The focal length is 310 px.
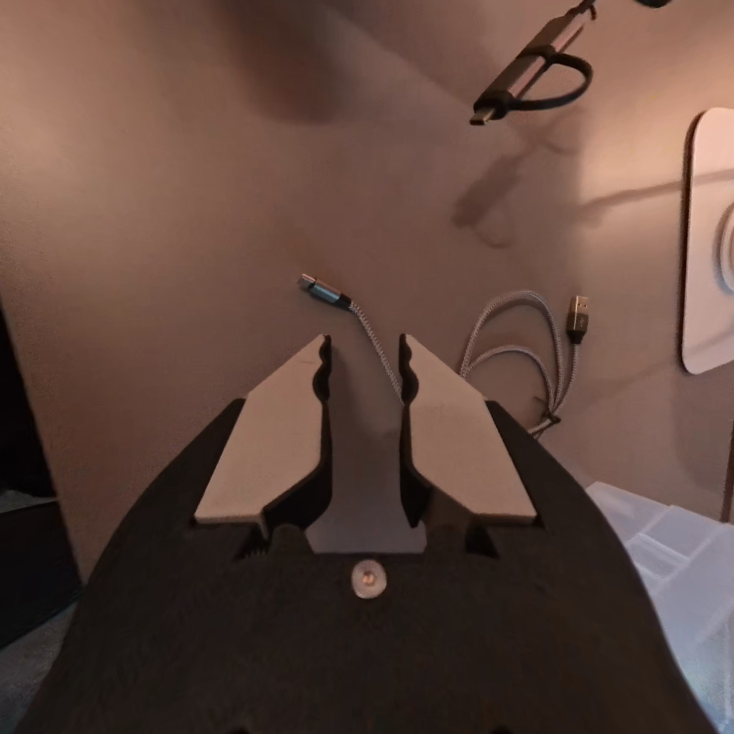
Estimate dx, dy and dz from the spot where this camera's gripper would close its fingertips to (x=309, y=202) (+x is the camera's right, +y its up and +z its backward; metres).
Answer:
(-0.029, 0.069, -0.004)

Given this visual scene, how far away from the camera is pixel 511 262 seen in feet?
0.680

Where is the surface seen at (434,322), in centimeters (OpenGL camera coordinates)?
(4.2, 2.8, -19.2)

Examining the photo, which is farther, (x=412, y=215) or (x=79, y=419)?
(x=412, y=215)

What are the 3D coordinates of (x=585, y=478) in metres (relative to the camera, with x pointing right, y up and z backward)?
(0.189, -0.096, -0.266)

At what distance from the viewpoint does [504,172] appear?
0.196 meters

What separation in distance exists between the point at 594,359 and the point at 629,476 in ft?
0.433

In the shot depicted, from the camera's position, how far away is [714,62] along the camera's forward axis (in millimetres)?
252

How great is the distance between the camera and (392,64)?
162mm

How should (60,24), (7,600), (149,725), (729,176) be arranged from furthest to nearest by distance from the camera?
(729,176) > (7,600) > (60,24) > (149,725)

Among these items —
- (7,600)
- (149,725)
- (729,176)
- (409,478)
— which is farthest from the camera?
(729,176)

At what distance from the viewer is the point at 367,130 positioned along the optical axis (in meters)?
0.162

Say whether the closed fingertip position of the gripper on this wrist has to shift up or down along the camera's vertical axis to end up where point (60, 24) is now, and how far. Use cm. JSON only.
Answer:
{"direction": "up", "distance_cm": 11.5}

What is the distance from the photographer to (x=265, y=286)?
0.154 m

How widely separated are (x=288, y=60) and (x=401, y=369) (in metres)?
0.155

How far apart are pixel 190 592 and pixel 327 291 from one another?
134 millimetres

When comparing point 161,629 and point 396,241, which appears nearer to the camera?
point 161,629

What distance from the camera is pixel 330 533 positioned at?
185 mm

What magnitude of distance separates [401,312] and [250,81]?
0.130 metres

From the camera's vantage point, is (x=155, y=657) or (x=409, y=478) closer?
(x=155, y=657)

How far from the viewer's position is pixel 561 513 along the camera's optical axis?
0.064 meters

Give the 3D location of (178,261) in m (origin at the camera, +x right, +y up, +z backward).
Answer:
(-0.086, 0.048, -0.140)

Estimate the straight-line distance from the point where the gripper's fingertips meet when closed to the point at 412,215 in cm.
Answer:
8.2

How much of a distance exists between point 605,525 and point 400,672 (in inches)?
1.92

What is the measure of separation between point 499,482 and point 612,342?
0.258m

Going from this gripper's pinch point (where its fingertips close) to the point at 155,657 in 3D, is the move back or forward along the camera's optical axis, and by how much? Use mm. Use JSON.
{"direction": "back", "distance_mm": 111}

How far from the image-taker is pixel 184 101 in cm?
13.3
